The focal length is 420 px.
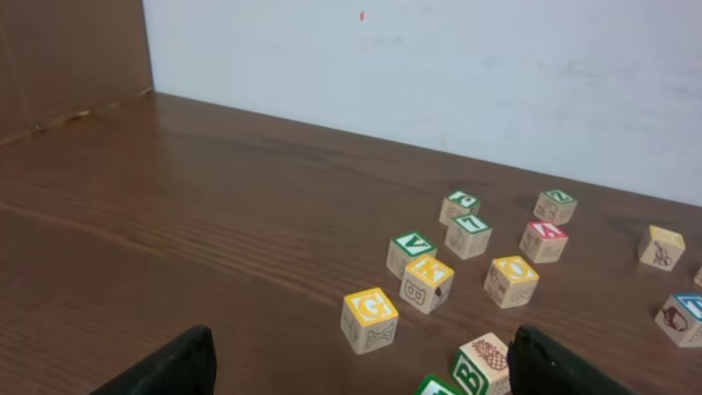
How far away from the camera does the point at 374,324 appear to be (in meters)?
0.28

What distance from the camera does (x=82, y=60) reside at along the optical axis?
57.5 centimetres

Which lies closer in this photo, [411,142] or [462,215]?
[462,215]

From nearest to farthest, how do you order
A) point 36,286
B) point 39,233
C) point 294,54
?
point 36,286 < point 39,233 < point 294,54

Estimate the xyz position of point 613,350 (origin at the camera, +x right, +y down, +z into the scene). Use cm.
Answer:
(20.4, 11.9, 31.4)

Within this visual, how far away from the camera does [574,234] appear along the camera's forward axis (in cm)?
45.2

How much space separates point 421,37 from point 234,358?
45.8cm

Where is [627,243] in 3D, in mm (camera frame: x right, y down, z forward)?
(305, 51, 447)

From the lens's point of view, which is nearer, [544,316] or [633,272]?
[544,316]

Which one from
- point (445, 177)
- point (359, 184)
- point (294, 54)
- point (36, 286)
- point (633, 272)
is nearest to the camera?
point (36, 286)

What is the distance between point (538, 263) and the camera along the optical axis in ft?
1.32

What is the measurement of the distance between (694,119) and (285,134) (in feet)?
1.76

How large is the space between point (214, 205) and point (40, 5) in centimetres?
34.2

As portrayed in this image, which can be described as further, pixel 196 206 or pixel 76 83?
pixel 76 83

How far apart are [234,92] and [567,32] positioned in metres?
0.48

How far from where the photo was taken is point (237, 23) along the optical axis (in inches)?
24.40

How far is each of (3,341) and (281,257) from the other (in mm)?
198

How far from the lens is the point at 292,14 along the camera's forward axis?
0.59 m

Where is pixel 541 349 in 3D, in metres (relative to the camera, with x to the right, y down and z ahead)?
(0.037, 0.030, 0.079)

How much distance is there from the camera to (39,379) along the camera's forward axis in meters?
0.25

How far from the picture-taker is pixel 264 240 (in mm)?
390

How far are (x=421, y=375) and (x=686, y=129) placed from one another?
1.612 feet

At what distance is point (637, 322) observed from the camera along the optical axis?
13.49 inches
